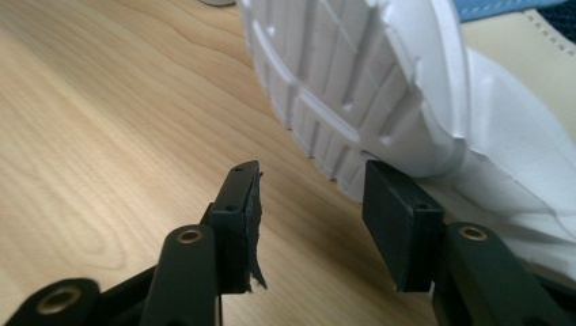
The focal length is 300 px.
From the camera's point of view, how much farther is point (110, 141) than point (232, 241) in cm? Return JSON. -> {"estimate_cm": 8.4}
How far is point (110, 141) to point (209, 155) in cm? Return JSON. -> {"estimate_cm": 5.4}
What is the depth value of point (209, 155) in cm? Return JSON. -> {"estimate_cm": 15.1}
